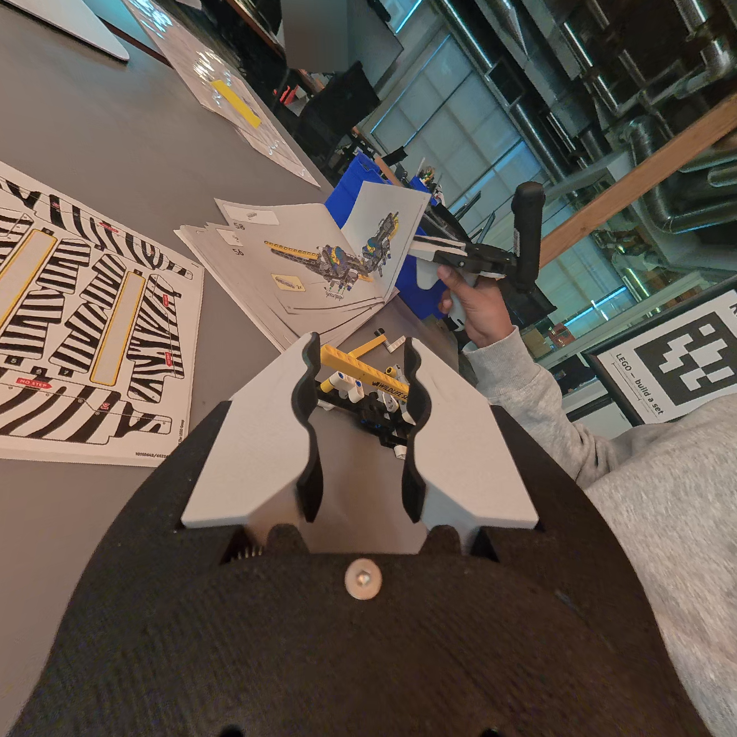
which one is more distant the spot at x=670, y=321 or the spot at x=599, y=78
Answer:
The spot at x=599, y=78.
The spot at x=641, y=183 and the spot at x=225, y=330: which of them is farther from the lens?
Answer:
The spot at x=641, y=183.
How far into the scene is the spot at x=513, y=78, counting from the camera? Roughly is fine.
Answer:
4.9 meters.
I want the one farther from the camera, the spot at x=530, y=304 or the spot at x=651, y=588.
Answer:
The spot at x=530, y=304.
